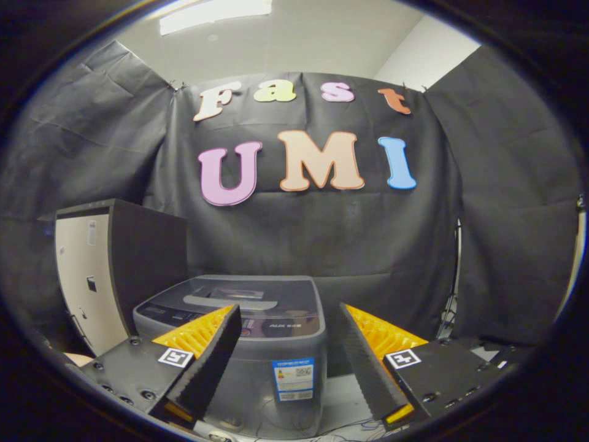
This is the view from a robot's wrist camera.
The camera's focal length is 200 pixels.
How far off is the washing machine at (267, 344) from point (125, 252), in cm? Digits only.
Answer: 34.2
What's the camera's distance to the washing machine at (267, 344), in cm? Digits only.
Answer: 23.6
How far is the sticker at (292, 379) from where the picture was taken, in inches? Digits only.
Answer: 8.8
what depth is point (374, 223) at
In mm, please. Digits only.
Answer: 759
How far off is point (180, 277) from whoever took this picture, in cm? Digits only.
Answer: 51.4
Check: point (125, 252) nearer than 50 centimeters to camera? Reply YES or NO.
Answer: YES
